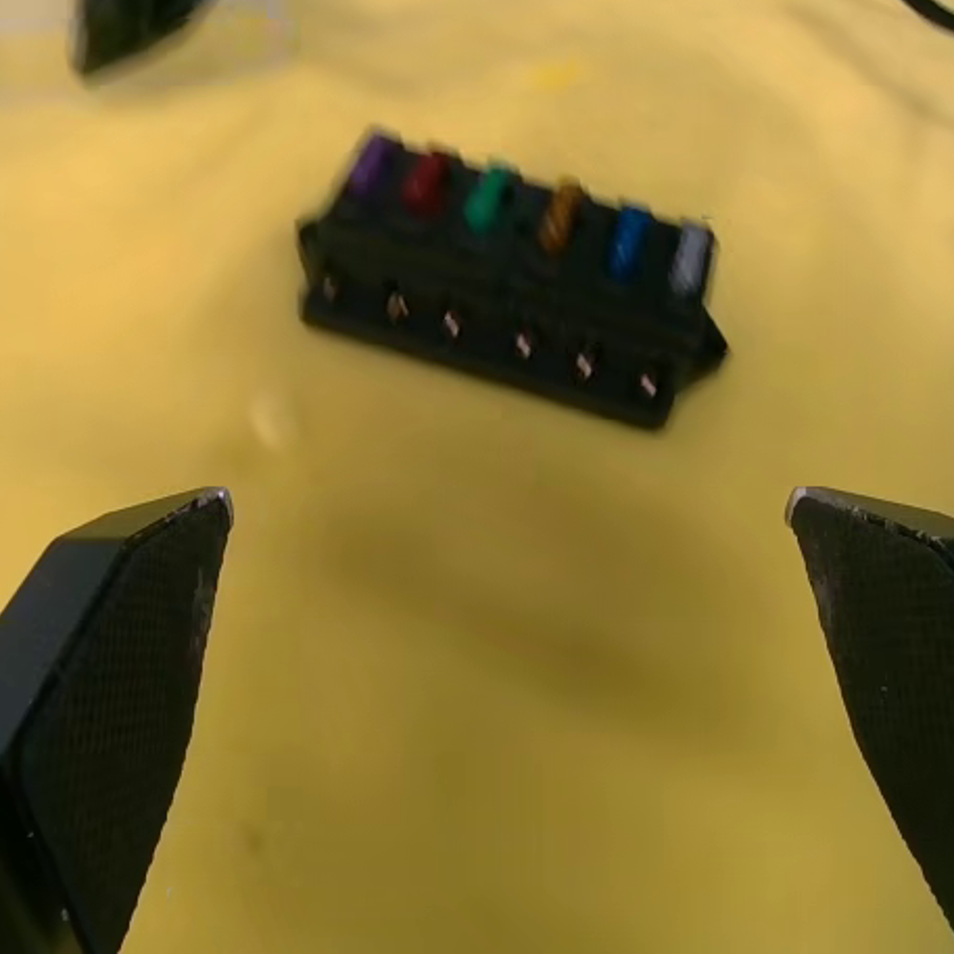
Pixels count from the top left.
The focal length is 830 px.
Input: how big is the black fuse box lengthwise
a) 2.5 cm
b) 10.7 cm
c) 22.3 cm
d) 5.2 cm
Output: b) 10.7 cm
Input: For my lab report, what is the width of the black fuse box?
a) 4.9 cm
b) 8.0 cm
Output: a) 4.9 cm
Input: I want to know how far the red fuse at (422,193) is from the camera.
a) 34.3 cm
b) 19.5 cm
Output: b) 19.5 cm
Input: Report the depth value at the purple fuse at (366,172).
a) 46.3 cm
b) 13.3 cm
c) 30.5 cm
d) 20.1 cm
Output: d) 20.1 cm
